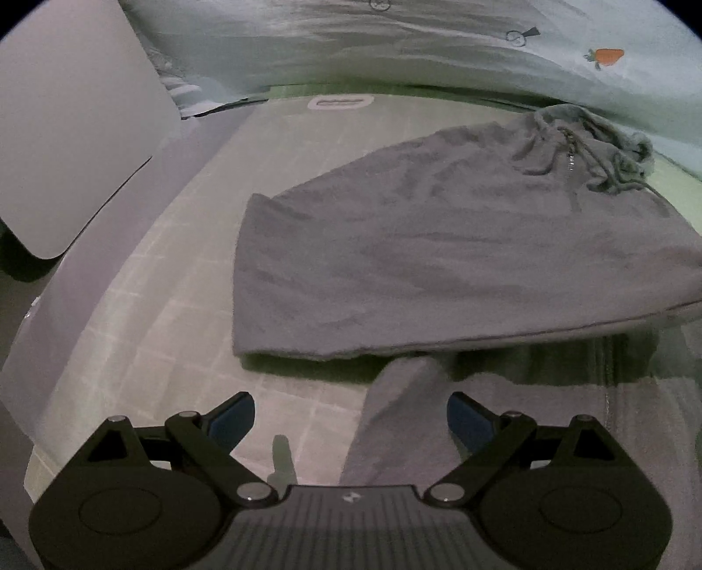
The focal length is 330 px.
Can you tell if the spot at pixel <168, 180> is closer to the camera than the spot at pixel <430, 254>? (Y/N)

N

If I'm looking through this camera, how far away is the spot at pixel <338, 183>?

about 297 mm

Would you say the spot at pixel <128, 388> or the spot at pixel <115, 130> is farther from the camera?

the spot at pixel <115, 130>

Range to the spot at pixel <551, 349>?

about 185 mm

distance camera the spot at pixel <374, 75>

about 403 mm

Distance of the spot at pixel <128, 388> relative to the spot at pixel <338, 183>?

about 262 mm

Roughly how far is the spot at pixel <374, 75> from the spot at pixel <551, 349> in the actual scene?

about 461 mm

